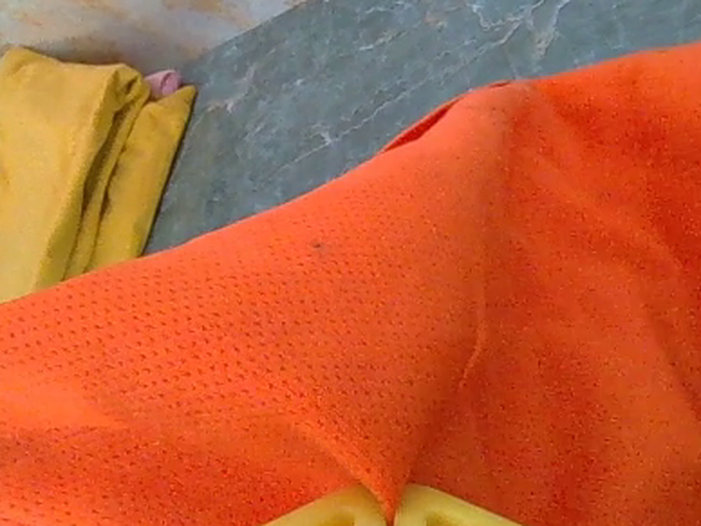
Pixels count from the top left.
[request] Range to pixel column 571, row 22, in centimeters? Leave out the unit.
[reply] 28.9
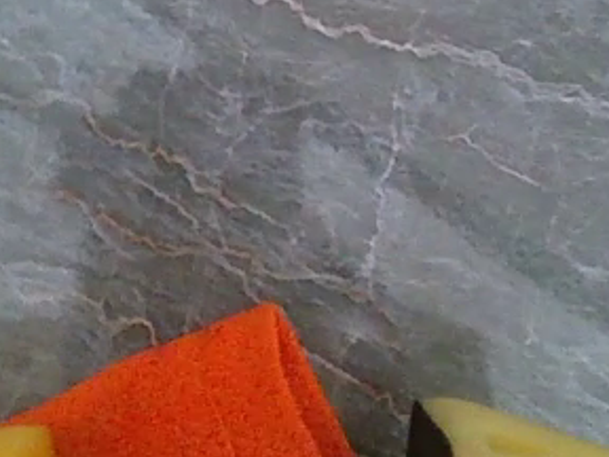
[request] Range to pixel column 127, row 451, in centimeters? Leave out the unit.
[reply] 8.9
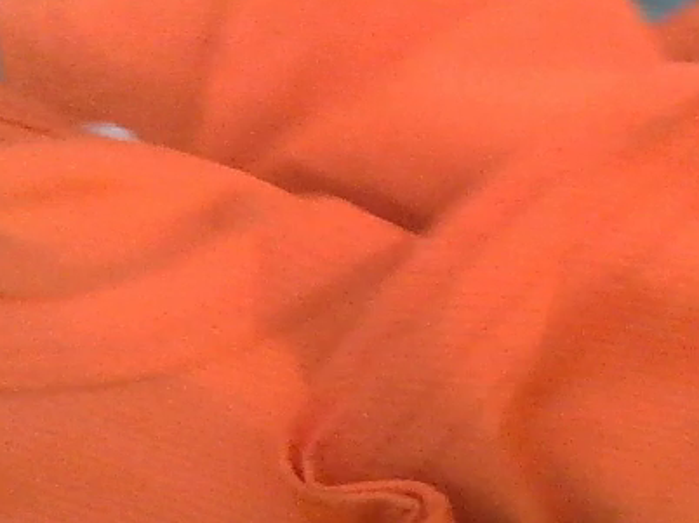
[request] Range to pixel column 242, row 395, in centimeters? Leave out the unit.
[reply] 11.5
